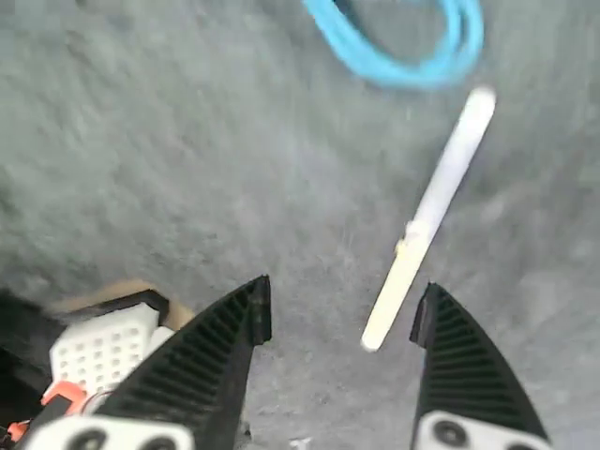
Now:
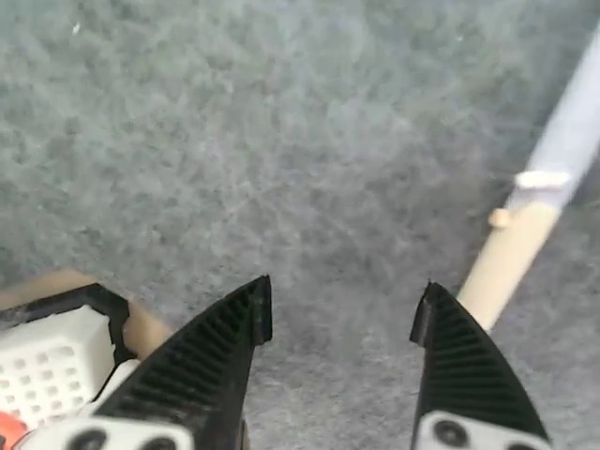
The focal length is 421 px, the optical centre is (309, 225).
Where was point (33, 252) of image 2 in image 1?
[115, 268]
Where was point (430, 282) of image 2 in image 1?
[363, 286]
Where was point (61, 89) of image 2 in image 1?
[158, 173]
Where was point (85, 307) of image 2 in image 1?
[142, 304]
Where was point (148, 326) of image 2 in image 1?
[184, 318]
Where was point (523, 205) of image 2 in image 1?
[409, 240]
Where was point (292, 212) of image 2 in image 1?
[285, 244]
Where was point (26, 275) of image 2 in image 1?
[106, 283]
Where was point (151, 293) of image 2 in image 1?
[190, 295]
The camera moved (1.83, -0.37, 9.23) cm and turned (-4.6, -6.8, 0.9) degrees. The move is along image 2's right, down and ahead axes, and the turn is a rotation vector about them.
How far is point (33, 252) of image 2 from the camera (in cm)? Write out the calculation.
Same point in image 1: (115, 268)
Lens distortion: small
With the camera's turn undone = (115, 268) rotated by (4.6, 6.8, -0.9) degrees = (174, 235)
Disparity in x = 174 - 33 = 141 px
Pixels from centre = 174 - 309 = -135 px
Depth = (focal length × move right - pixels from centre × move ahead) / disparity = (421 × 1.83 - (-135) × 9.23) / 141 = (770.43 - (-1246.05)) / 141 = 2016.48 / 141 = 14.3 cm
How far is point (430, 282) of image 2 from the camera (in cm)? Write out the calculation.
Same point in image 1: (363, 286)
Lens distortion: small
With the camera's turn undone = (363, 286) rotated by (4.6, 6.8, -0.9) degrees = (415, 252)
Disparity in y = 252 - 282 = -30 px
Pixels from centre = 252 - 225 = 27 px
Depth = (focal length × move down - pixels from centre × move ahead) / disparity = (421 × (-0.37) - 27 × 9.23) / (-30) = (-155.77 - 249.21) / (-30) = -404.98 / (-30) = 13.5 cm
